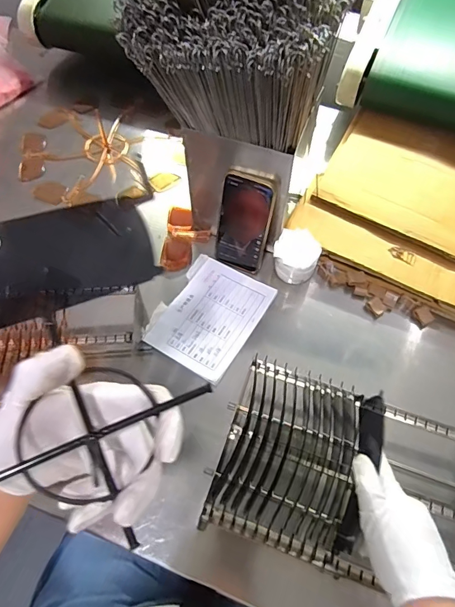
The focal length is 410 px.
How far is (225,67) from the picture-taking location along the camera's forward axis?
0.418 metres

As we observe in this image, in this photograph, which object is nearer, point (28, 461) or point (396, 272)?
point (28, 461)

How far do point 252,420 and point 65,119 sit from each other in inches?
28.99

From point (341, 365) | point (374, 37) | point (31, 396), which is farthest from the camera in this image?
point (374, 37)

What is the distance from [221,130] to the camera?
0.509 meters

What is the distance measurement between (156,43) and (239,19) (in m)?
0.091

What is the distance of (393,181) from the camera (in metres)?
0.686

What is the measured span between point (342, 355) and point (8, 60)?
36.71 inches

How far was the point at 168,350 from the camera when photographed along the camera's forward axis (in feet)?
1.923

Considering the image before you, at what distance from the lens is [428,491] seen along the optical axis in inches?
21.02

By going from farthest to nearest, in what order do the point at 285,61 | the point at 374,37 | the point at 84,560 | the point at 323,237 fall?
the point at 374,37 → the point at 323,237 → the point at 84,560 → the point at 285,61

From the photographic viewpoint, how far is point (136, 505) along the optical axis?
0.260 meters

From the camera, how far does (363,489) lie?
367 millimetres

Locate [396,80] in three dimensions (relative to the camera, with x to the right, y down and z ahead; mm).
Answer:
(304, -400, 726)

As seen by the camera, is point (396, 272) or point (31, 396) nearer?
point (31, 396)

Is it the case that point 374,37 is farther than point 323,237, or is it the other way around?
point 374,37

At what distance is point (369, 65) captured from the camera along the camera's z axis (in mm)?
733

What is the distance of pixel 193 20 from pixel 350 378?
47.1 cm

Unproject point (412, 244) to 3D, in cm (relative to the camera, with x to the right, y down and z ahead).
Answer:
(29.4, -9.4, 64.4)

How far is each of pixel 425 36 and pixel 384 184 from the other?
1.030 feet

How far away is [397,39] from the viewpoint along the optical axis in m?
0.745

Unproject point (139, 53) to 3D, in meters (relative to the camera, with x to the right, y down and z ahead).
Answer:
(-0.092, -0.264, 0.433)

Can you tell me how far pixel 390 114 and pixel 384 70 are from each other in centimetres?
7.6
